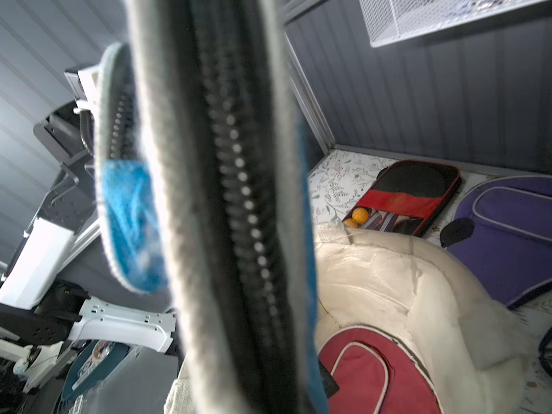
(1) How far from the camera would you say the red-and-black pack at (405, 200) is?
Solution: 22.3 in
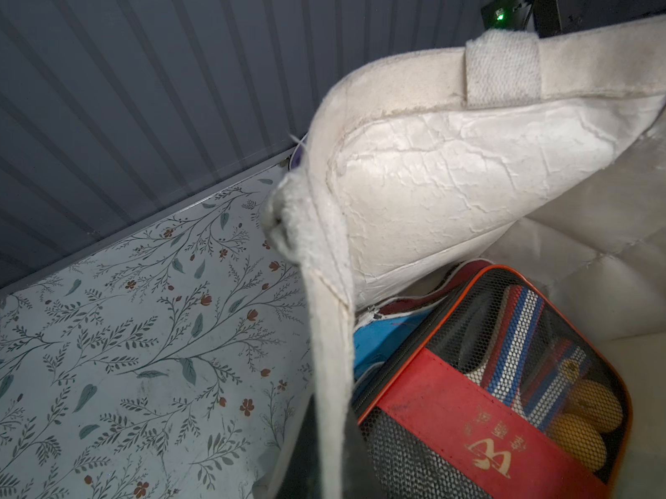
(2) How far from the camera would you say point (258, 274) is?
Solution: 16.3 in
